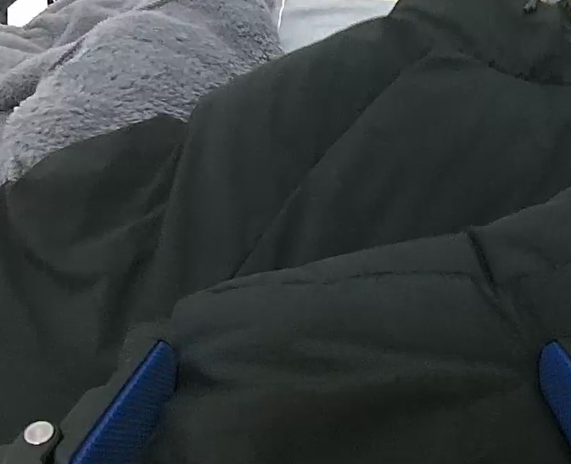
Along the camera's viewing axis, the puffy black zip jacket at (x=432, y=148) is 15.2 centimetres out.
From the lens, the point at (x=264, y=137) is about 17.7 centimetres away.
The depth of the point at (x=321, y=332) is 11.3 centimetres.
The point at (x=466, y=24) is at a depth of 18.0 centimetres.
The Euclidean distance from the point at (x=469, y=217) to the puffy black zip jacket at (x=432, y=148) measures 3.0 centimetres.
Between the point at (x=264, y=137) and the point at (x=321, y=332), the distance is 9.3 centimetres.
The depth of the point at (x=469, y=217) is 14.1 centimetres.
